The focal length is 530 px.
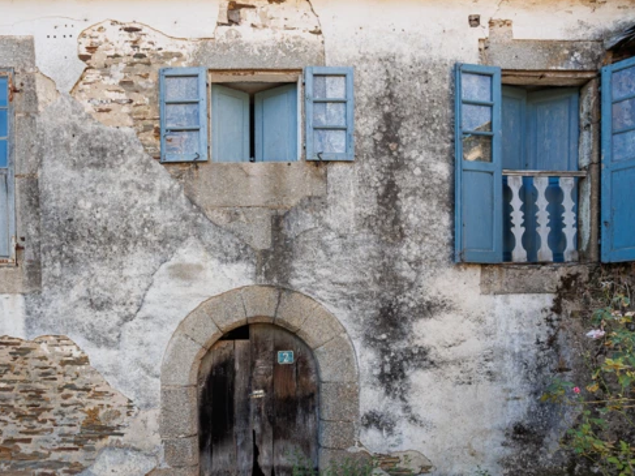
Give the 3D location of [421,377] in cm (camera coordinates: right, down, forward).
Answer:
(94, 126, 479)

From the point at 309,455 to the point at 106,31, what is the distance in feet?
14.0

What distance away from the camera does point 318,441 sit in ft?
15.7

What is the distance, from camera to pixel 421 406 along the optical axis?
4.77 metres

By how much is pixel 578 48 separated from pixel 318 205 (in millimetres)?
2818

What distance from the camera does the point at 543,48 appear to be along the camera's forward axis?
497cm

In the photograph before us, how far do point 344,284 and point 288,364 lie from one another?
0.91 meters

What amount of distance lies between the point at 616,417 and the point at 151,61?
17.4ft

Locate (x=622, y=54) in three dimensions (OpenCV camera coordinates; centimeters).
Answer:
(282, -170, 502)

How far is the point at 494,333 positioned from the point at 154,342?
10.1 ft

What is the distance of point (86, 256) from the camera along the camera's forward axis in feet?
15.2

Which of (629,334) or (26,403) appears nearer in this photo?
(629,334)

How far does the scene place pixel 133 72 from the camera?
4.70 meters

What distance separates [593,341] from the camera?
4926 millimetres

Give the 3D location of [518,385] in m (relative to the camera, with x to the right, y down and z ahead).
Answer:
(1.82, 1.34, 4.86)

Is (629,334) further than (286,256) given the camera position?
No

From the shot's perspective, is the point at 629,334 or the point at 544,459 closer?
the point at 629,334

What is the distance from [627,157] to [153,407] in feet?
15.6

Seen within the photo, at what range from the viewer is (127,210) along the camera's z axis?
4.66 metres

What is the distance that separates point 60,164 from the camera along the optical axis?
15.2ft

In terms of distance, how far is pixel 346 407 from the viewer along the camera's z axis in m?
4.69
